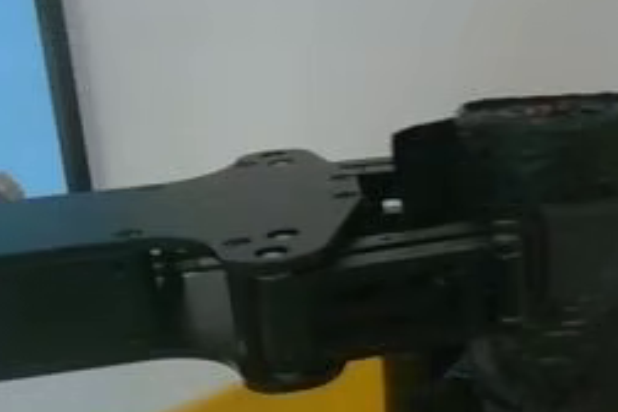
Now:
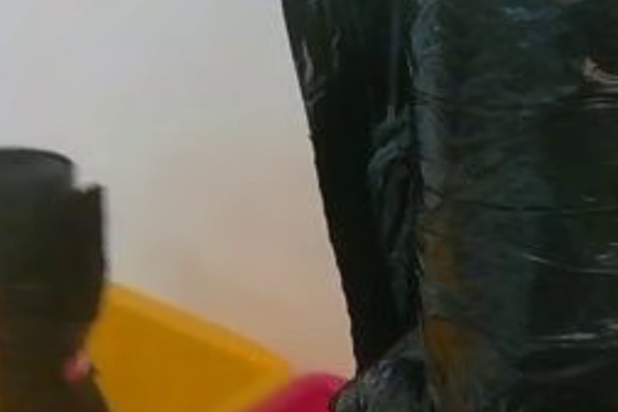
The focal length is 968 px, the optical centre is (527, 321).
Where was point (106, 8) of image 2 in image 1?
[374, 77]
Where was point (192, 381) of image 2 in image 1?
hidden
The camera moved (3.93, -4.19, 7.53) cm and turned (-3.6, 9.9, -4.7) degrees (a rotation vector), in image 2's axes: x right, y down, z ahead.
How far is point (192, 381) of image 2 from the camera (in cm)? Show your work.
Same point in image 1: hidden, so can't triangulate
Depth ~ 50.2 cm
